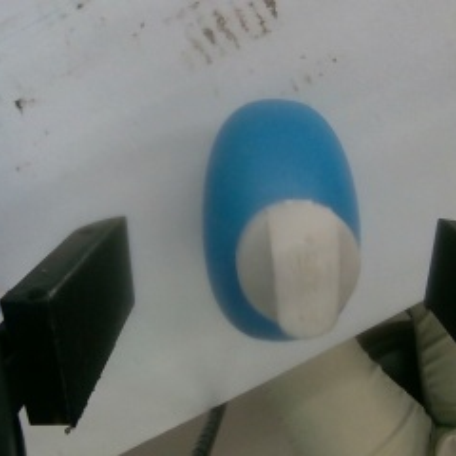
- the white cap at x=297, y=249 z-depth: 10.2 cm.
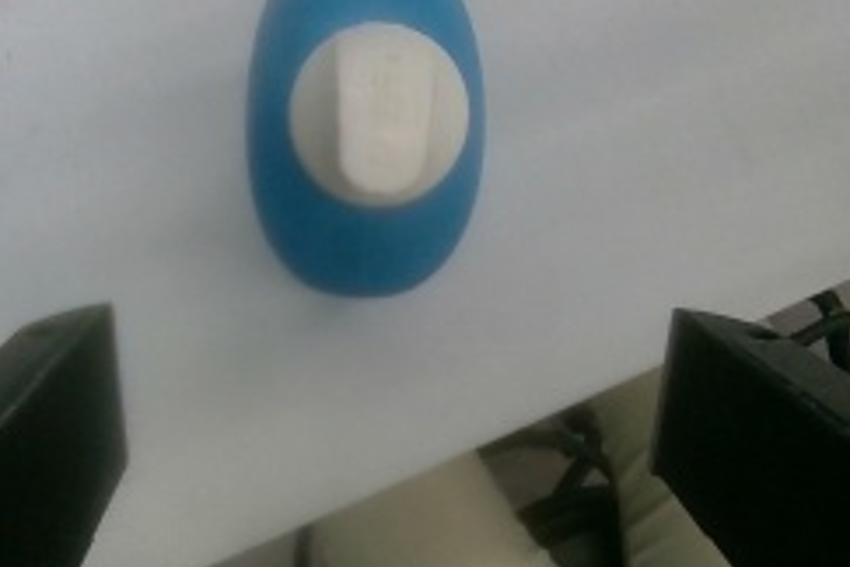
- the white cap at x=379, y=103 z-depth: 12.9 cm.
